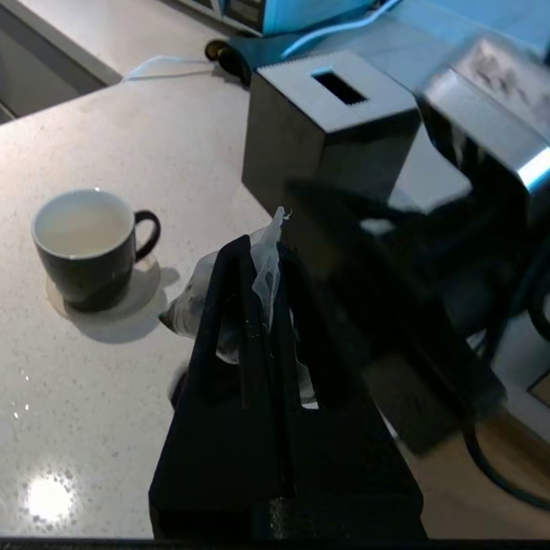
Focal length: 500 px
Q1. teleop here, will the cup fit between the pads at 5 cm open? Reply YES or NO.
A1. NO

